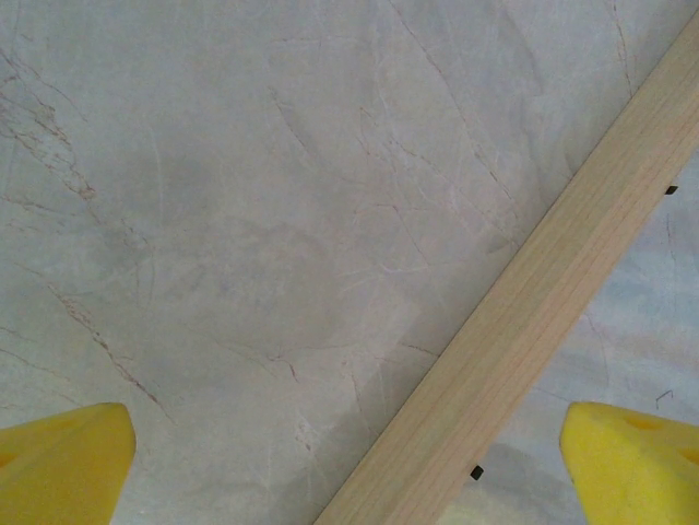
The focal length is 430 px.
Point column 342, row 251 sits 13.7 centimetres from the camera.
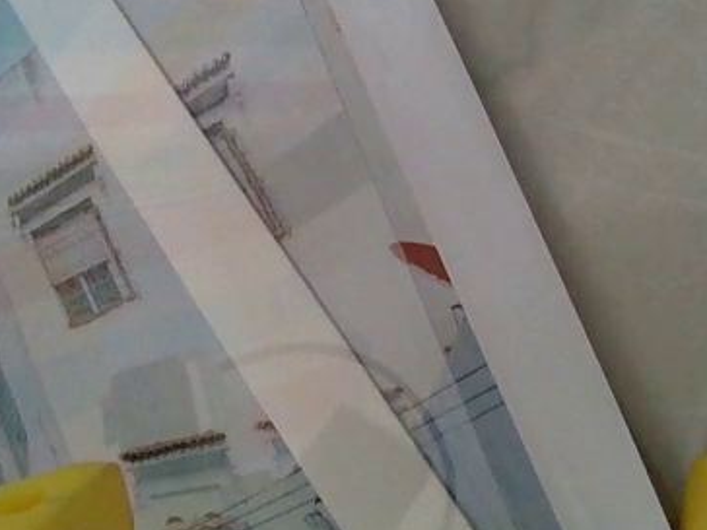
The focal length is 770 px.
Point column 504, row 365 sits 10.5 centimetres from the camera.
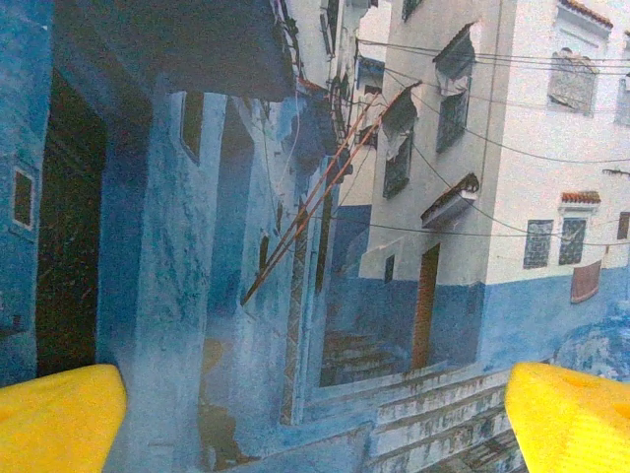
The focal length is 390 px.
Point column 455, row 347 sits 14.1 centimetres from the camera.
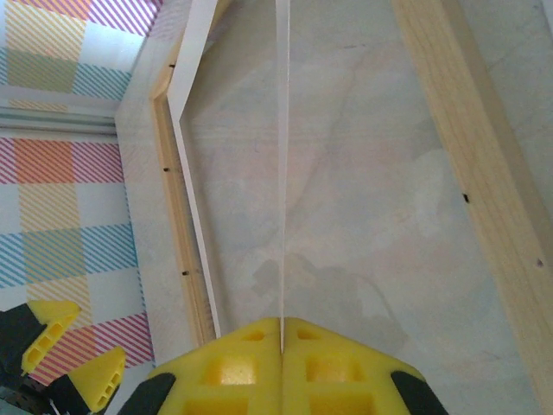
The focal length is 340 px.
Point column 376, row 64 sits 20.3 centimetres from the camera.
